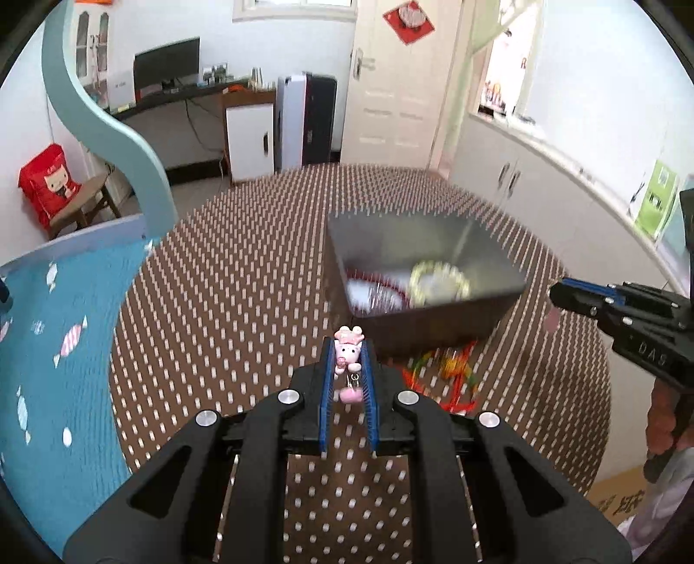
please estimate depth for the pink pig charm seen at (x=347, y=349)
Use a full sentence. From the viewpoint of this photo, the pink pig charm seen at (x=347, y=349) is 0.12 meters away.
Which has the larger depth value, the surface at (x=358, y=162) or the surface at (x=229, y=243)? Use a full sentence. Between the surface at (x=358, y=162) and the surface at (x=229, y=243), the one lying at greater depth is the surface at (x=358, y=162).
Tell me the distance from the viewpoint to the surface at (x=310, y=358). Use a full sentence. The camera is separated from the surface at (x=310, y=358) by 0.19 meters.
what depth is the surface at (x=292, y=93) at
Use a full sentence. The surface at (x=292, y=93) sits 1.27 meters from the camera.
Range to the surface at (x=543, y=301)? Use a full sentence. The surface at (x=543, y=301) is at a depth of 0.26 meters.
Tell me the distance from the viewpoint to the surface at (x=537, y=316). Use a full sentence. The camera sees the surface at (x=537, y=316) at a depth of 0.24 meters.
